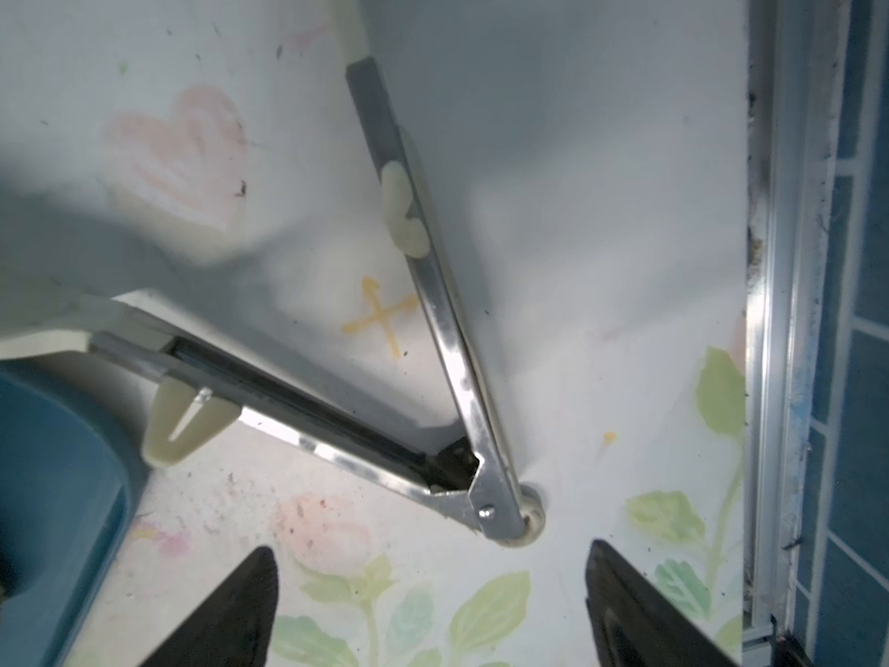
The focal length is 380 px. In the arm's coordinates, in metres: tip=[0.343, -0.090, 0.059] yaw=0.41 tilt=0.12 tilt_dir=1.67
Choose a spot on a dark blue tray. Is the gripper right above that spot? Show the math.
Dark blue tray: at (29, 450)
Spot straight below the gripper: (417, 475)
Error right in the image: about -0.129 m
Error up in the image: about 0.007 m
Image right, in the arm's axes = (cos(yaw), sin(yaw)) = (cos(0.41), sin(0.41)) = (0.917, 0.399)
Image up, in the arm's axes = (-sin(yaw), cos(yaw)) = (-0.399, 0.917)
Move = error right * image right + error up * image up = -0.129 * (0.917, 0.399) + 0.007 * (-0.399, 0.917) = (-0.121, -0.045) m
Target = tip + move = (0.343, -0.090) + (-0.121, -0.045) = (0.222, -0.135) m
Distance to move = sqrt((-0.121)^2 + (-0.045)^2) = 0.129 m
Lined up (within 0.02 m)? 0.129 >= 0.02, so no
